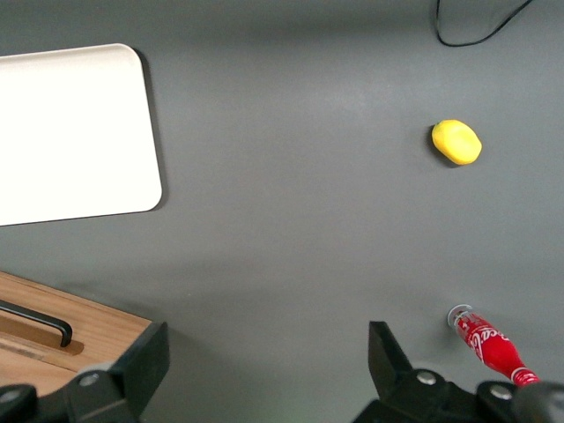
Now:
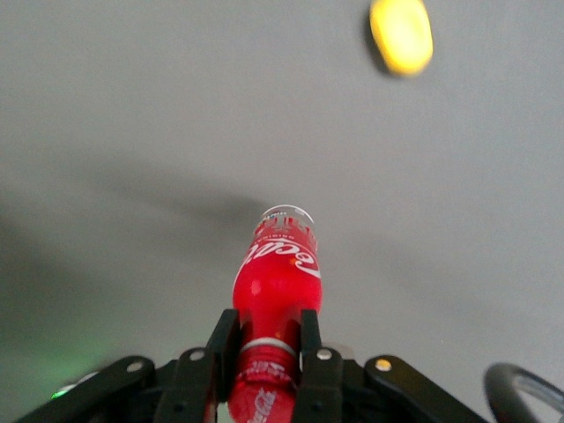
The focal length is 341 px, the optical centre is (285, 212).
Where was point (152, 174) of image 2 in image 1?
[309, 284]
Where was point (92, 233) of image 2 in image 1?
[277, 341]
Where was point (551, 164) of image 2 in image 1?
out of view
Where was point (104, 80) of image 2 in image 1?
[262, 235]
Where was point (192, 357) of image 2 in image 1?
on the gripper
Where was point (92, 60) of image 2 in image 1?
[252, 225]
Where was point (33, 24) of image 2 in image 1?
[211, 218]
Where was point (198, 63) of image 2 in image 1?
[321, 202]
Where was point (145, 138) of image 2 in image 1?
[299, 262]
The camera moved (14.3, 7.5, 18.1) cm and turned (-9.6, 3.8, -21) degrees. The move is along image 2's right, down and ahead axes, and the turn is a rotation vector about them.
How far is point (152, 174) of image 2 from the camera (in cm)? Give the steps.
Match in image 1: (309, 284)
Lens distortion: small
Corrected for the turn = (309, 284) rotated by (9.6, -3.8, 21) degrees = (270, 227)
Parallax in x = 270 - 152 = 118 px
Pixels from centre = 270 - 285 = -15 px
Depth = (focal length * move right - pixels from centre * move ahead) / parallax = (341 * 14.3 - (-15) * 18.1) / 118 = (4876.3 - (-271.5)) / 118 = 5147.8 / 118 = 43.6 cm
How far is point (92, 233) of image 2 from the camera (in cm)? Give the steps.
Match in image 1: (277, 341)
Lens distortion: small
Corrected for the turn = (277, 341) rotated by (9.6, -3.8, 21) degrees = (222, 266)
Parallax in x = 222 - 92 = 130 px
Pixels from centre = 222 - 285 = -63 px
Depth = (focal length * move right - pixels from centre * move ahead) / parallax = (341 * 14.3 - (-63) * 18.1) / 130 = (4876.3 - (-1140.3)) / 130 = 6016.6 / 130 = 46.3 cm
